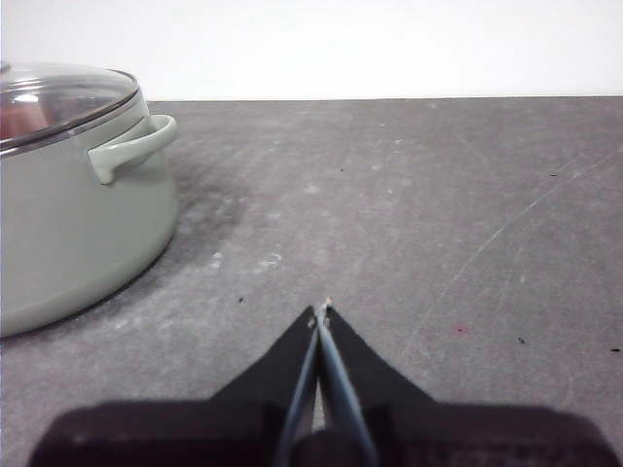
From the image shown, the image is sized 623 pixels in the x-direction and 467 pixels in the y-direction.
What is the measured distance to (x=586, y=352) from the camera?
10.40 inches

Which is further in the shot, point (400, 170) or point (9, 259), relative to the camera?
point (400, 170)

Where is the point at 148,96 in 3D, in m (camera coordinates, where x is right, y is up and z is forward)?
(-0.329, 0.261, 0.849)

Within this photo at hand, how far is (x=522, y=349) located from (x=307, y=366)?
217mm

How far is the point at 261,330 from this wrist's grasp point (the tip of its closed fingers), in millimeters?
178

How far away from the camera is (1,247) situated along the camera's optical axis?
26.2 centimetres

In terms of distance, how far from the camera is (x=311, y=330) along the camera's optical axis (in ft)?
0.358

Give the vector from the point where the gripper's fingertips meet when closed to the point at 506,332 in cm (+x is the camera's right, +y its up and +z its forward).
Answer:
(12.0, -3.8, 14.9)

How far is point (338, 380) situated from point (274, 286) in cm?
25.1

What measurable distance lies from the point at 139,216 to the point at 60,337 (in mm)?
100

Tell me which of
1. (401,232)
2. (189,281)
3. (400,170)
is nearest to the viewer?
(189,281)

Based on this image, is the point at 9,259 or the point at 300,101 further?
the point at 300,101

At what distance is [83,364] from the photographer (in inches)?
11.32

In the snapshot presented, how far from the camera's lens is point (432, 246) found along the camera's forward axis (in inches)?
14.50

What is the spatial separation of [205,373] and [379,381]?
0.213 m

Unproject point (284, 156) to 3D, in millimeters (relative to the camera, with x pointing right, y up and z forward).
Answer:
(-45, 98, 565)

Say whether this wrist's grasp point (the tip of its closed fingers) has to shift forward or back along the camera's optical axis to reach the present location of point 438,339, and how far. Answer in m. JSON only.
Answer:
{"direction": "forward", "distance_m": 0.148}

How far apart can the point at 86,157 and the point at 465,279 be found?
10.86 inches

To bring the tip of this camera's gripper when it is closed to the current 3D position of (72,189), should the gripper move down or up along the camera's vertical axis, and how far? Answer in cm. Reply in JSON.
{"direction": "up", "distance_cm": 5.3}

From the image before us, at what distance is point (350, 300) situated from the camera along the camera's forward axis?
32.0cm

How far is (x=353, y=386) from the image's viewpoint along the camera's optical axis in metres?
0.083

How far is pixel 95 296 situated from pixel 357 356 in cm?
27.6

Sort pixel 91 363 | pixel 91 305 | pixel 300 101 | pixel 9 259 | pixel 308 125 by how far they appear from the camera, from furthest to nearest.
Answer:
pixel 300 101, pixel 308 125, pixel 91 305, pixel 91 363, pixel 9 259

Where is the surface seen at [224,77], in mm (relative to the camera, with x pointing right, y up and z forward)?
(-171, 279, 793)

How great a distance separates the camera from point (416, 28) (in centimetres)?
67.8

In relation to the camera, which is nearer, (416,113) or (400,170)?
(400,170)

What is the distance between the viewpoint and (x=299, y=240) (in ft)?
1.290
